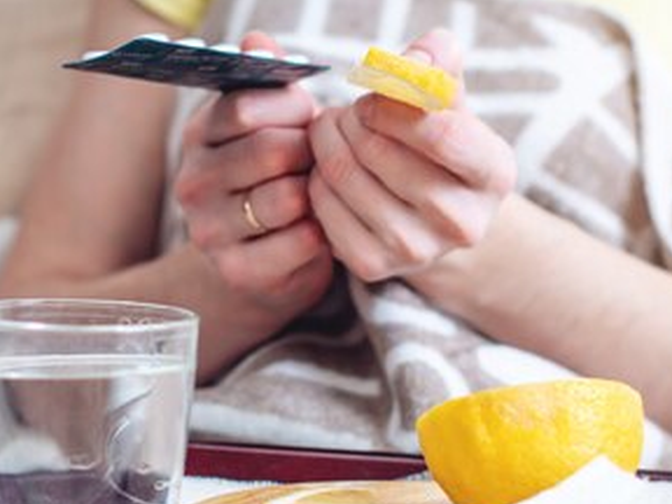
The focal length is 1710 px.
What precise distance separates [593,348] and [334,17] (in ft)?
0.91

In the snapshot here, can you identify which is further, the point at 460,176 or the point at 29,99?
the point at 29,99

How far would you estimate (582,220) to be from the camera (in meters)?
1.08

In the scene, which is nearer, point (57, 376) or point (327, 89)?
point (57, 376)

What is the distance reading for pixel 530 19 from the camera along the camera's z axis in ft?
3.59

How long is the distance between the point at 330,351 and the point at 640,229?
0.71 ft

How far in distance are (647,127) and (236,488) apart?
0.45 metres

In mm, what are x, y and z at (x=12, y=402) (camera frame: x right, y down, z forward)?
(-109, 51, 574)

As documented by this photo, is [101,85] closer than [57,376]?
No

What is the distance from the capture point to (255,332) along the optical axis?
1.07 metres

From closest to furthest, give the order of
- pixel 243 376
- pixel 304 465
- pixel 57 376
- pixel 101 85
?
pixel 57 376, pixel 304 465, pixel 243 376, pixel 101 85

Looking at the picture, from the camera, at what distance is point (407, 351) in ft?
3.11

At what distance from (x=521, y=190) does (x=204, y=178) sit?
0.78 feet

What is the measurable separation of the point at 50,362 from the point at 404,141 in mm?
290

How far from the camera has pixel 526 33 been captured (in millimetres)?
1093

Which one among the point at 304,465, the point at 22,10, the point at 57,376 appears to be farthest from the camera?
the point at 22,10

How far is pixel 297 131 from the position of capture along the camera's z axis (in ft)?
2.96

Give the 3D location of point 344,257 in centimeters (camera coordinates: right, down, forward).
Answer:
(0, 0, 91)

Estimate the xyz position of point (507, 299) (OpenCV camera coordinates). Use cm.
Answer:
(10, 3, 101)

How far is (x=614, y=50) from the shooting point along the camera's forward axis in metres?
1.09

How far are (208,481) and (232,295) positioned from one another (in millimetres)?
309

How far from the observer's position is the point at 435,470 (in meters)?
0.68

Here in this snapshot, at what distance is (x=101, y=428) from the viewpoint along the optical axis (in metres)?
0.58
